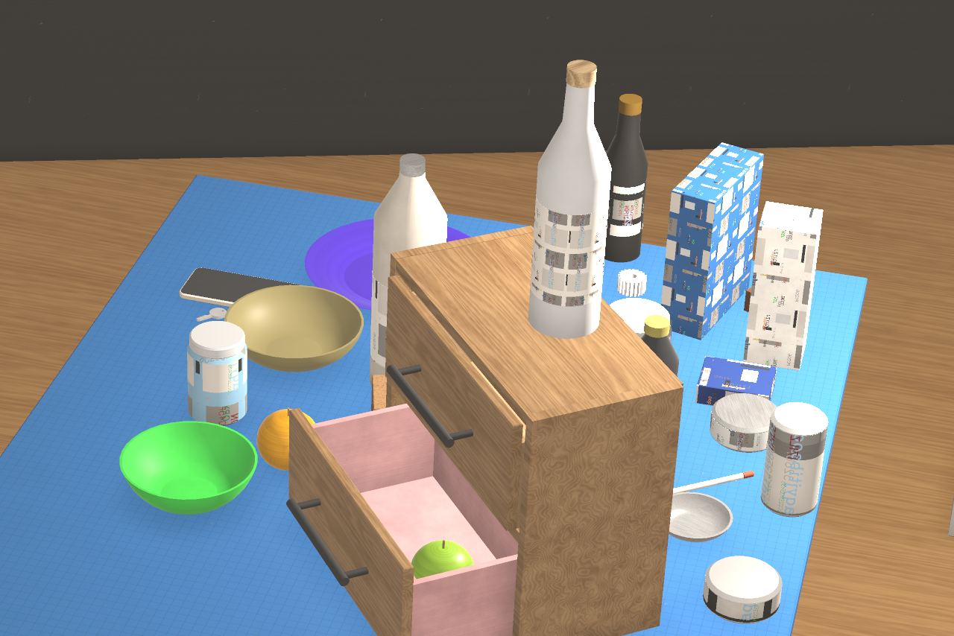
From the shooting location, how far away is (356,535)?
281.8cm

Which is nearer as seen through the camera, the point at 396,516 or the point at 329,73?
the point at 396,516

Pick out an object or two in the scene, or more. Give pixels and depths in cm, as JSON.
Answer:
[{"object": "pen", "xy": [713, 482], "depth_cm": 310.7}, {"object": "gear", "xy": [631, 282], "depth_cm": 346.2}]

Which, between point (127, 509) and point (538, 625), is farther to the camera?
point (127, 509)

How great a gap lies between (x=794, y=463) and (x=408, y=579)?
0.540 metres

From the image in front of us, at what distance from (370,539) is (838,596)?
1813 millimetres

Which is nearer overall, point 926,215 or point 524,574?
point 524,574

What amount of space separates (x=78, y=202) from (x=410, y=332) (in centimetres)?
269.1

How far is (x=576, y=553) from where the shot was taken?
2.770 m

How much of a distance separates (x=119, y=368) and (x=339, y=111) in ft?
7.900

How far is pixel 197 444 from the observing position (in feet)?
10.135

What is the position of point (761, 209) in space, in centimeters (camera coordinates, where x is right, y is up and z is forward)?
(59.9, 22.8, 555.5)

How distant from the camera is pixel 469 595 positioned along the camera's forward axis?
9.075 ft

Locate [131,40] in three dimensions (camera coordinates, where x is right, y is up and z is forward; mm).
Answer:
(-717, 576, 5477)

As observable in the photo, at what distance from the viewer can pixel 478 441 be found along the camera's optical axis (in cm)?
276.1

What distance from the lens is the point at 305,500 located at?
2.956 metres

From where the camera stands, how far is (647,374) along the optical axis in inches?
107.67

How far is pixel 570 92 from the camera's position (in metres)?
2.667
